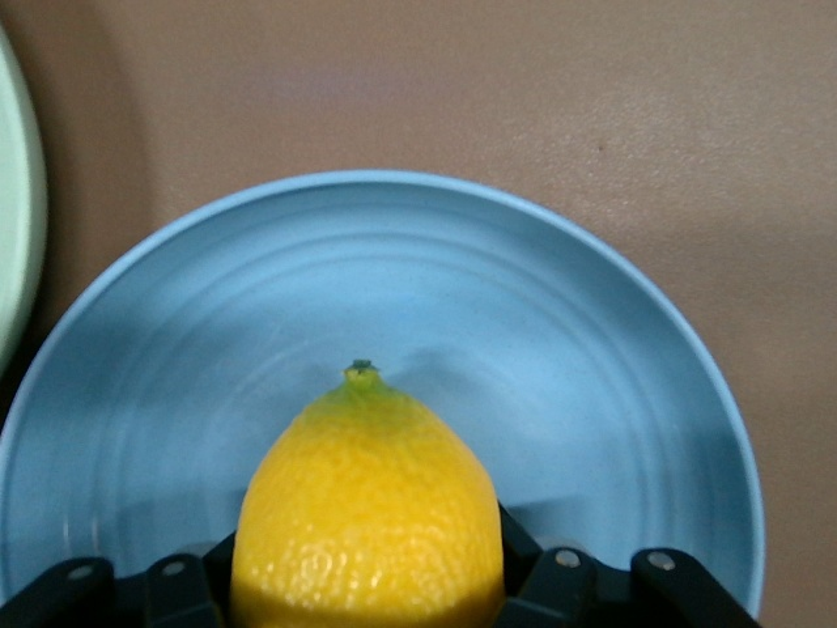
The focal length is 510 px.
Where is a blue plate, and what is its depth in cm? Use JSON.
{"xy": [615, 381], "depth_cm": 13.6}
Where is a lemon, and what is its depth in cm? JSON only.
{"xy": [369, 517], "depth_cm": 9.3}
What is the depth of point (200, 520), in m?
0.148
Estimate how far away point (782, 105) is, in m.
0.143
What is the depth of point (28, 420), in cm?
12.7
